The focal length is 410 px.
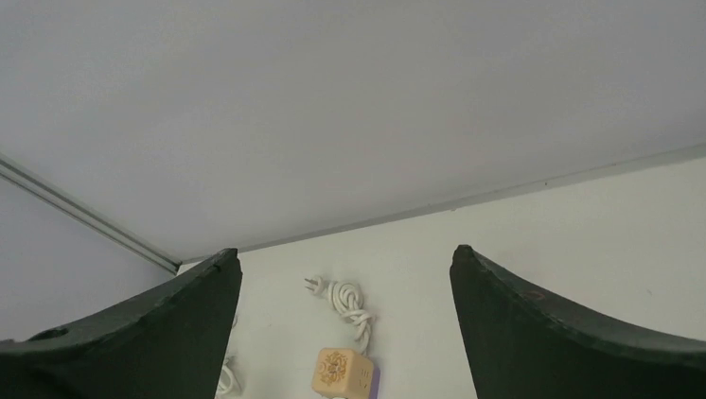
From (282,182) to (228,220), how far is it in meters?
0.198

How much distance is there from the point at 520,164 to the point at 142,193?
0.685 m

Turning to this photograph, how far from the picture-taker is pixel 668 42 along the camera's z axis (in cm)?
44.3

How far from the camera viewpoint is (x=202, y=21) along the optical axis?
18.99 inches

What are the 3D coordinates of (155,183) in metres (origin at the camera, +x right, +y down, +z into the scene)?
(-0.370, -0.031, 0.766)

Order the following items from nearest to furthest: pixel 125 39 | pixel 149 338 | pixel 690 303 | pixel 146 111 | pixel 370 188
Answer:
pixel 149 338 < pixel 690 303 < pixel 125 39 < pixel 146 111 < pixel 370 188

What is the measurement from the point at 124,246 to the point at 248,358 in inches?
17.50

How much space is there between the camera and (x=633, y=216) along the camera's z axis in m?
0.539

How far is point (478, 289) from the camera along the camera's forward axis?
0.392ft

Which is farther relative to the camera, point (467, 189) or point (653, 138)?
point (467, 189)

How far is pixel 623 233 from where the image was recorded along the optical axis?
0.533 m

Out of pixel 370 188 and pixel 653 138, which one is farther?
pixel 370 188

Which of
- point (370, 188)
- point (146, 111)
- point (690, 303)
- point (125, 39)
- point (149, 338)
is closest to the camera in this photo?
point (149, 338)

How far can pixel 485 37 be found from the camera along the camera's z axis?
46.1 cm

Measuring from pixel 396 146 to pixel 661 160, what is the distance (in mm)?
363

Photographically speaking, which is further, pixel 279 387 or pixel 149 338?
pixel 279 387

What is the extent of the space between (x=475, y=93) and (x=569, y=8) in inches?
5.25

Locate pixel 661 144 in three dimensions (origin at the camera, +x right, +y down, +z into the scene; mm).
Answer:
(415, -75, 556)

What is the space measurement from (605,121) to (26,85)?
2.672 feet

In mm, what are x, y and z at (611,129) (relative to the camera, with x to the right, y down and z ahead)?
(340, -93, 543)

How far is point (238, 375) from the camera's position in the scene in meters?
0.710

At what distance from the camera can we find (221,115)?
1.981 ft

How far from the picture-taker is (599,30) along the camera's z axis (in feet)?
1.445
